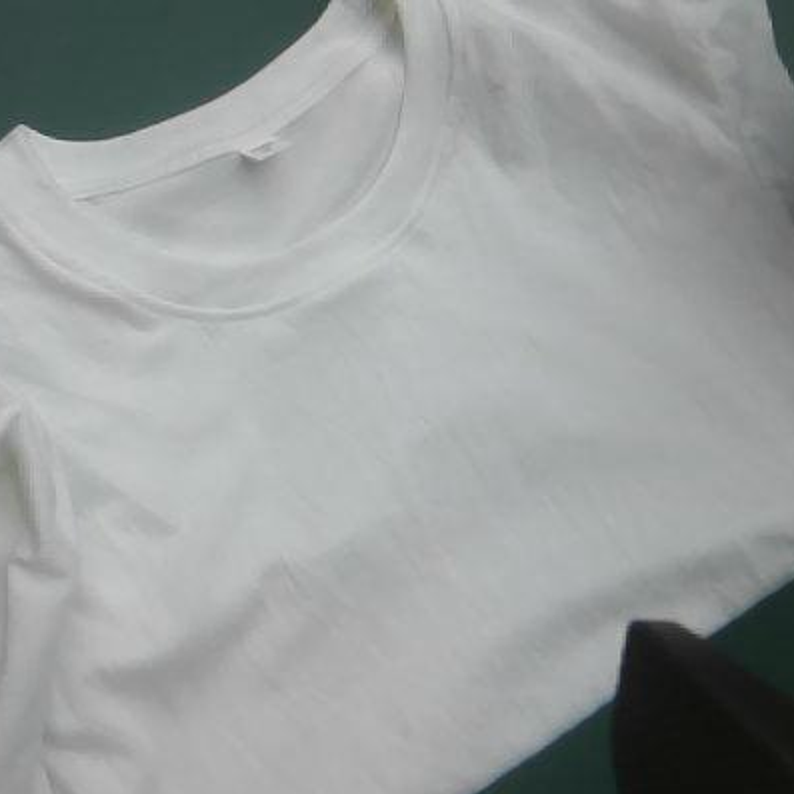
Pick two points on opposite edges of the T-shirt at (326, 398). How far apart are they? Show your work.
Actual span ~ 26.8 cm
Endpoints: (148, 128), (551, 739)
Apparent span = sqrt((551 - 148)**2 + (739 - 128)**2) = 732 px
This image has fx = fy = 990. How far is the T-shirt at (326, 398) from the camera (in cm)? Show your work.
Distance from the camera = focal length * actual span / apparent span = 990 * 26.8 / 732 = 36.2 cm
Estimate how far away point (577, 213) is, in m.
0.397
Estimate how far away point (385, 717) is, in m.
0.347
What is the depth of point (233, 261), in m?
0.367
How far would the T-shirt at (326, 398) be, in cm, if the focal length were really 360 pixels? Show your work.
Distance from the camera = focal length * actual span / apparent span = 360 * 26.8 / 732 = 13.2 cm
